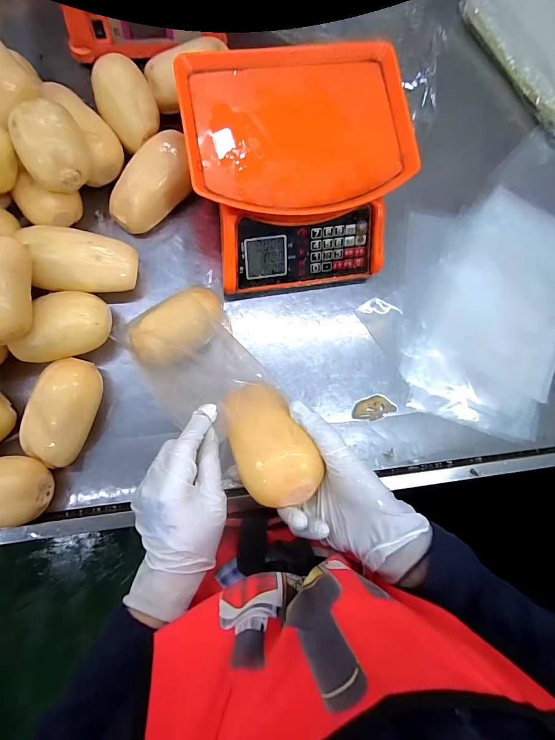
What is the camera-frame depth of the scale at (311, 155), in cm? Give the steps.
Edge pixels: (298, 44), (298, 291)
True size parallel to the image plane: about 34.5 cm
Size in pixels = 291 - 44 = 247 px
Focal length: about 350 px
Depth = focal length * true size / size in pixels = 350 * 34.5 / 247 = 48.9 cm
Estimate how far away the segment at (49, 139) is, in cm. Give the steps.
Edge pixels: (26, 101), (72, 193)
True size parallel to the image plane: about 13.1 cm
Size in pixels = sqrt((72 - 26)^2 + (193 - 101)^2) = 103 px
Depth = focal length * true size / size in pixels = 350 * 13.1 / 103 = 44.5 cm
